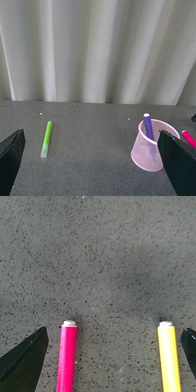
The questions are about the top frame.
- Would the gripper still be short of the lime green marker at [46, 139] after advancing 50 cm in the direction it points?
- no
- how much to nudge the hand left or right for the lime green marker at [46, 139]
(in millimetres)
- 87 mm left
